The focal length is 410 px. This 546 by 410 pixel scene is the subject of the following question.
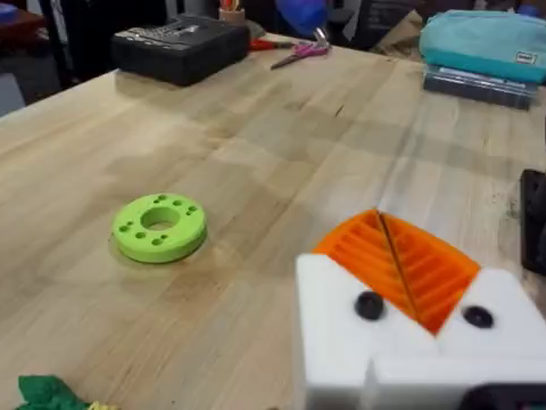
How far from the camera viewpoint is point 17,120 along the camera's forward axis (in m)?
0.598

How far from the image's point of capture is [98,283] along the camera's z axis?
1.201 ft

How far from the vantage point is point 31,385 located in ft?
0.859

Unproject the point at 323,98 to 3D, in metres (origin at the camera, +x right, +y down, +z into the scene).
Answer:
(0.088, -0.184, 0.719)

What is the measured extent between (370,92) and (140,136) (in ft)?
1.350

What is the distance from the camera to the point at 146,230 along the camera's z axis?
39.2 centimetres

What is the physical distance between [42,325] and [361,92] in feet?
2.018

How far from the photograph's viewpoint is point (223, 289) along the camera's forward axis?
14.43 inches

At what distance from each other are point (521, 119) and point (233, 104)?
48.0 cm

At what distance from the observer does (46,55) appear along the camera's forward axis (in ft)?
10.694

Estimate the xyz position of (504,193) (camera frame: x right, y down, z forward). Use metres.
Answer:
(0.287, -0.015, 0.510)

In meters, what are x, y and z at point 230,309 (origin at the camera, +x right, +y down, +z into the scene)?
(-0.036, 0.088, 0.350)

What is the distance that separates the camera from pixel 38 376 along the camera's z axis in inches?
10.63

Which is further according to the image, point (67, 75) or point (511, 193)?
point (67, 75)

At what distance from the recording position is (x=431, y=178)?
52.9 centimetres

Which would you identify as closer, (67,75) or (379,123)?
(379,123)

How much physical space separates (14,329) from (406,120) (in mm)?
585

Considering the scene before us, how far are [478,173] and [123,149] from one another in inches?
18.49

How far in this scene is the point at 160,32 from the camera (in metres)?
0.771

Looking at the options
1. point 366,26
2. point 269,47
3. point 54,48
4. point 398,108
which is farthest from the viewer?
point 54,48

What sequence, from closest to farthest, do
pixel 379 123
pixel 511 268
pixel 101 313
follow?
1. pixel 101 313
2. pixel 511 268
3. pixel 379 123

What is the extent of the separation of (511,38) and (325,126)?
0.373 metres

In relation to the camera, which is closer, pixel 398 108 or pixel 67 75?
pixel 398 108
